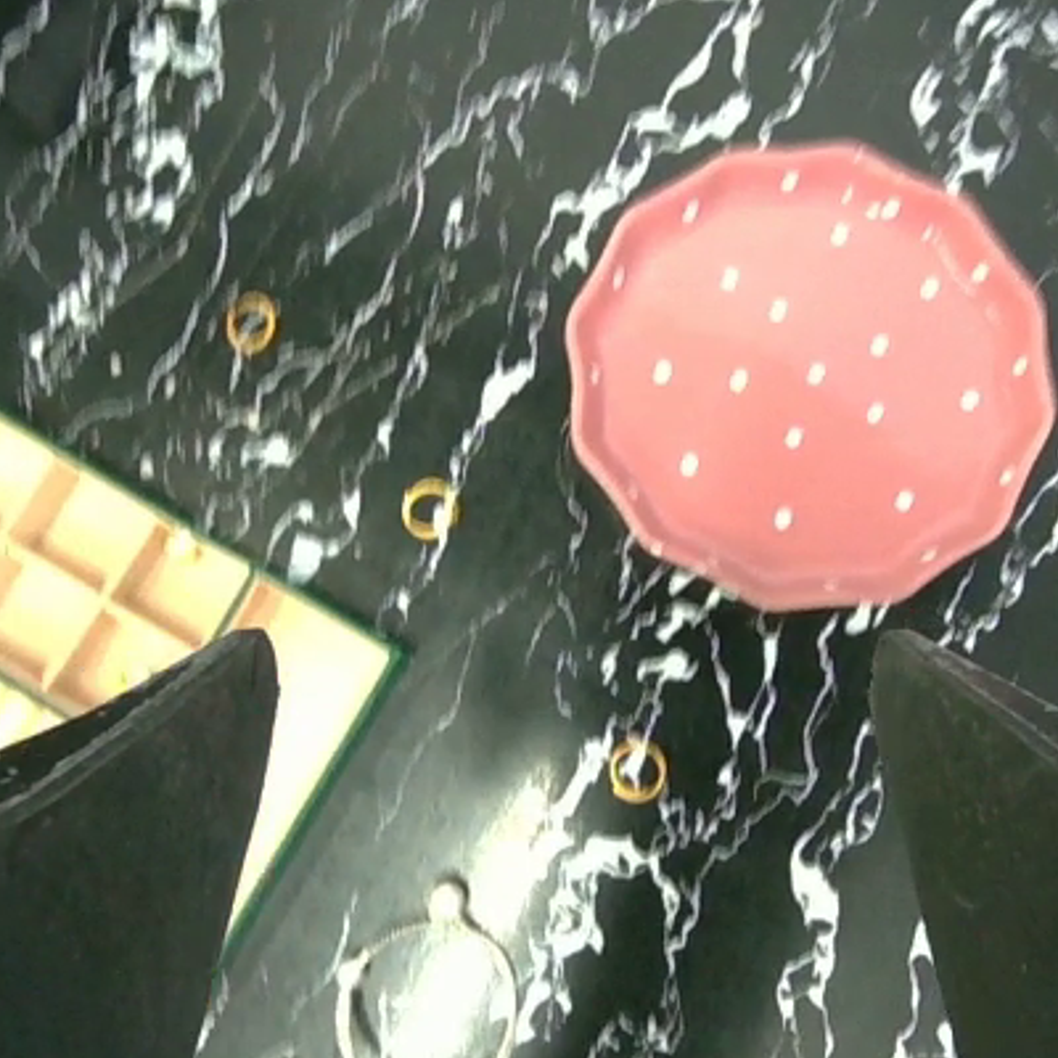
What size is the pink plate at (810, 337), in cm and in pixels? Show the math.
True span ≈ 19.1 cm
Edges: (599, 267), (1020, 484)
Span in pixels = √((1020 - 599)² + (484 - 267)²) = 474 px
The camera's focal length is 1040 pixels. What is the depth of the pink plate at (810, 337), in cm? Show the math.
Distance from the camera = focal length · true span / span in pixels = 1040 · 19.1 / 474 = 41.9 cm
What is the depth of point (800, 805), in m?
0.41
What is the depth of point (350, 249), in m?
0.46
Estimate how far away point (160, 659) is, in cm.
41.9
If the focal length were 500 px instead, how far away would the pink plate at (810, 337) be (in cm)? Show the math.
Distance from the camera = focal length · true span / span in pixels = 500 · 19.1 / 474 = 20.1 cm
